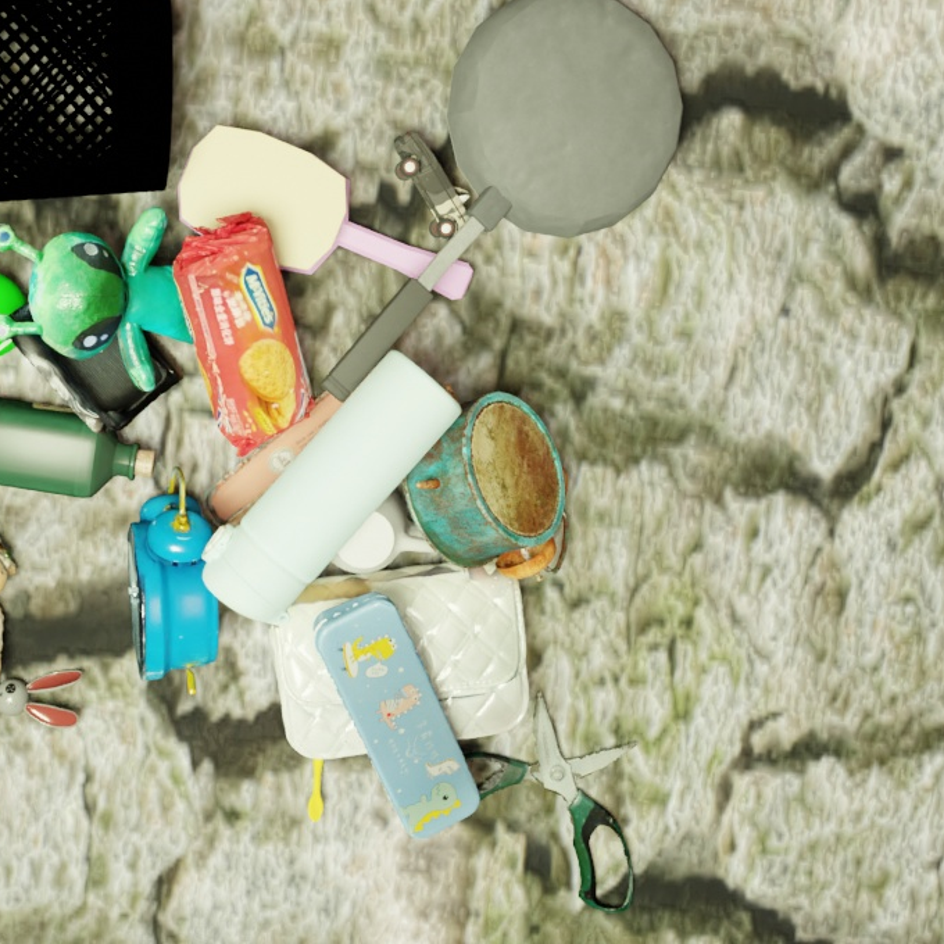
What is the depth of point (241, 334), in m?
0.868
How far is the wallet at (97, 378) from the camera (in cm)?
93.2
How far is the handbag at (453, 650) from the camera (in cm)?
96.4
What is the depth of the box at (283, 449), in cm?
95.9
